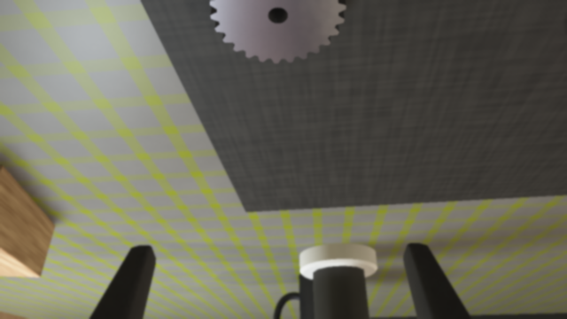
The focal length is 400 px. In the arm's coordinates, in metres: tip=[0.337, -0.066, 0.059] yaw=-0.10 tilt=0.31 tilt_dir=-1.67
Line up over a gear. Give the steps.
Gear: at (277, 26)
Spot straight below the gripper: (278, 26)
Offset right in the image ~ 0.000 m
Offset up in the image ~ 0.001 m
Image right, in the arm's axes = (cos(yaw), sin(yaw)) = (cos(-0.10), sin(-0.10)) = (0.995, -0.100)
Image up, in the arm's axes = (-sin(yaw), cos(yaw)) = (0.100, 0.995)
Move = offset right * image right + offset up * image up = 0.000 * (0.995, -0.100) + 0.001 * (0.100, 0.995) = (0.000, 0.001) m
Goal = tip + move = (0.337, -0.066) + (0.000, 0.001) = (0.337, -0.065) m
Length of the move = sqrt(0.000**2 + 0.001**2) = 0.001 m
Lined up to begin with (within 0.02 m)? 0.001 < 0.02, so yes
